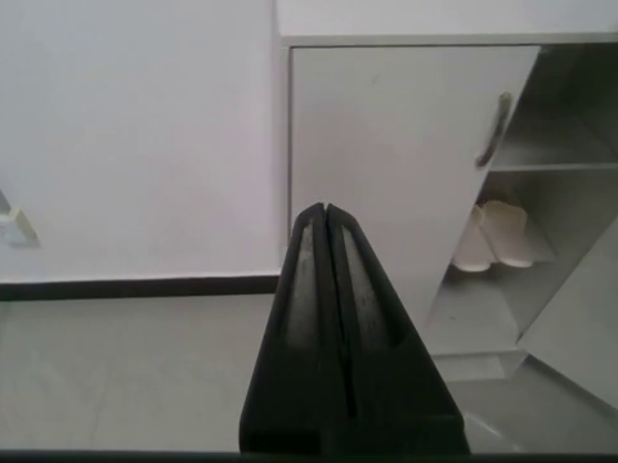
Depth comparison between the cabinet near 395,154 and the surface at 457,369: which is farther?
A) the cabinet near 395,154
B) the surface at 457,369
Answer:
B) the surface at 457,369
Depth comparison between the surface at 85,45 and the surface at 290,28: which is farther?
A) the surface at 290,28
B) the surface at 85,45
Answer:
B) the surface at 85,45
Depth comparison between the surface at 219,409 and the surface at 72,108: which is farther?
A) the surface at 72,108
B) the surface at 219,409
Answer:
B) the surface at 219,409
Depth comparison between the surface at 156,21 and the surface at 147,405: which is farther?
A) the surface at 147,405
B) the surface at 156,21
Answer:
A) the surface at 147,405
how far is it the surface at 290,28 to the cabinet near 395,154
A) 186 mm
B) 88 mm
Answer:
A) 186 mm
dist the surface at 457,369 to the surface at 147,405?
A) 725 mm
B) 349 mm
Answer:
A) 725 mm
